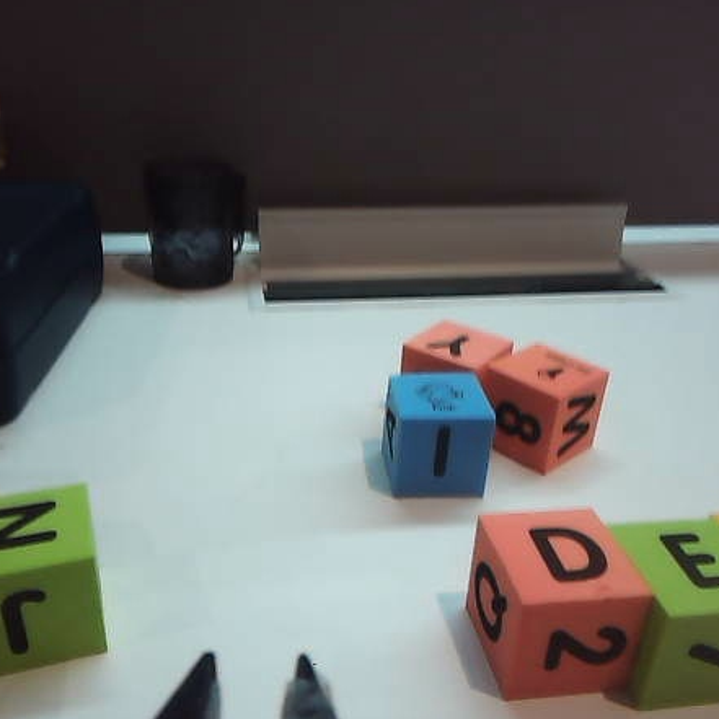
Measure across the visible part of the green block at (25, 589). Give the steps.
Actual size ~ 6.8 cm
Endpoints: (12, 496), (36, 665)
Apparent size = sqrt((36 - 12)**2 + (665 - 496)**2) = 171 px
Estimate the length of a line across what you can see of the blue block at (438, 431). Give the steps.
Actual size ~ 6.7 cm
Endpoints: (437, 494), (439, 373)
Apparent size = sqrt((439 - 437)**2 + (494 - 373)**2) = 121 px
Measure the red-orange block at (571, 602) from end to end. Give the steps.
Actual size ~ 7.8 cm
Endpoints: (466, 608), (650, 598)
Apparent size = sqrt((650 - 466)**2 + (608 - 598)**2) = 184 px
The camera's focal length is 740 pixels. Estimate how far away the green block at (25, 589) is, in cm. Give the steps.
Distance = focal length * actual size / apparent size = 740 * 6.8 / 171 = 29.4 cm
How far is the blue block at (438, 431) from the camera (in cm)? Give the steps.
Distance = focal length * actual size / apparent size = 740 * 6.7 / 121 = 41.0 cm
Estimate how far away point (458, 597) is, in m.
0.337
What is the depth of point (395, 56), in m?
0.669
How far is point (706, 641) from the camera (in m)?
0.271
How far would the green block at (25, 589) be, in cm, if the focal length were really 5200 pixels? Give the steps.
Distance = focal length * actual size / apparent size = 5200 * 6.8 / 171 = 206.8 cm
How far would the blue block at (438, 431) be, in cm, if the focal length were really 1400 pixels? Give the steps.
Distance = focal length * actual size / apparent size = 1400 * 6.7 / 121 = 77.5 cm
